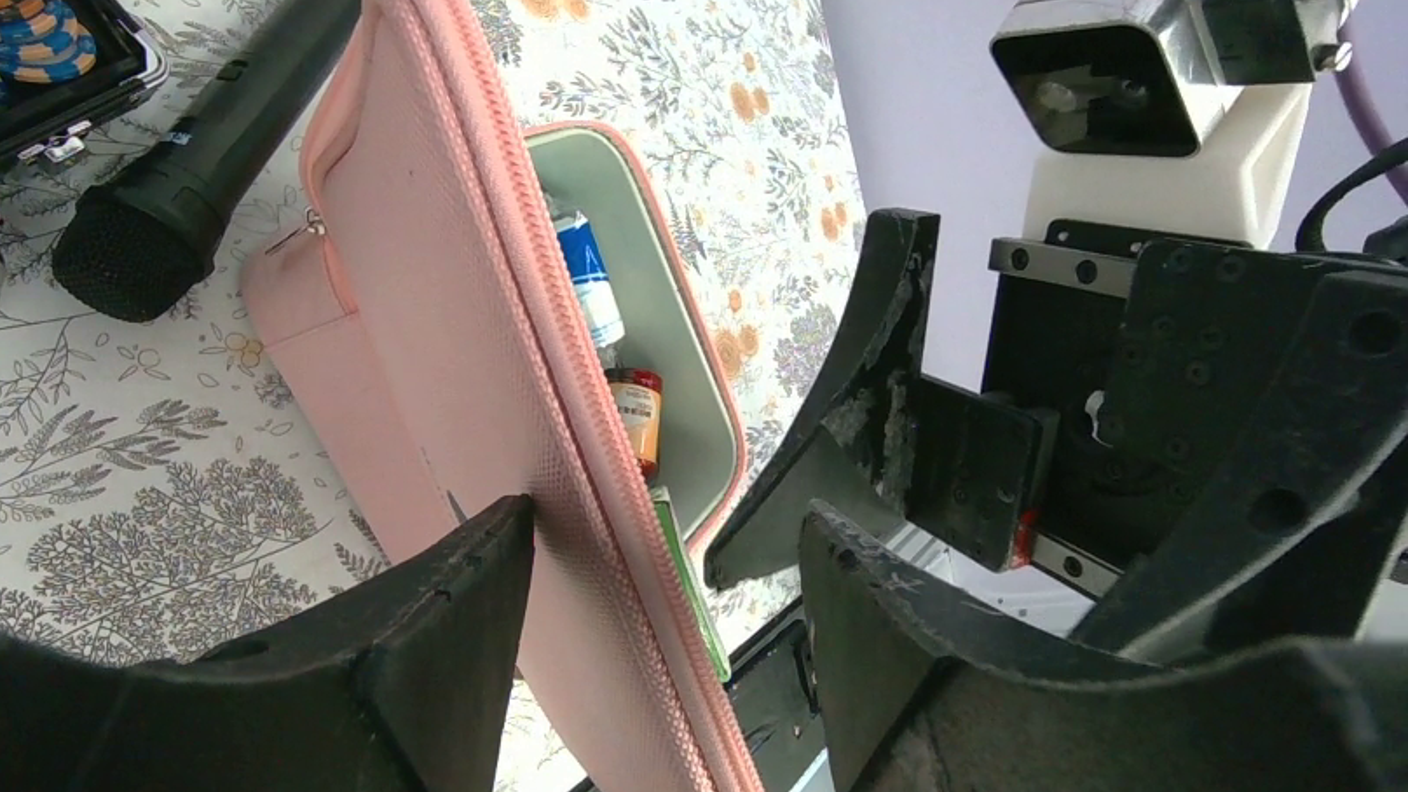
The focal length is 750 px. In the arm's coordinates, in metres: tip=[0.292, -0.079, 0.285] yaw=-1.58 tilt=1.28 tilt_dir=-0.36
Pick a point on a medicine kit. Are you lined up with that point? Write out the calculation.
Medicine kit: pixel (424, 217)
Where the gripper would land if it went straight down: (185, 561)
Gap right in the picture: about -0.048 m (measured parallel to the ground, though from here the point appears right of the landing spot)
Gap up in the picture: about 0.051 m
Picture right, in the arm's axes = (cos(yaw), sin(yaw)) = (cos(-1.58), sin(-1.58)) = (-0.009, -1.000)
Picture up, in the arm's axes = (-sin(yaw), cos(yaw)) = (1.000, -0.009)
Move = gap right * picture right + gap up * picture up = -0.048 * (-0.009, -1.000) + 0.051 * (1.000, -0.009) = (0.051, 0.048) m
New position = tip + move = (0.292, -0.079) + (0.051, 0.048) = (0.343, -0.031) m
Distance to move = sqrt(0.051^2 + 0.048^2) = 0.070 m
Lined up (within 0.02 m)? 0.070 >= 0.02, so no
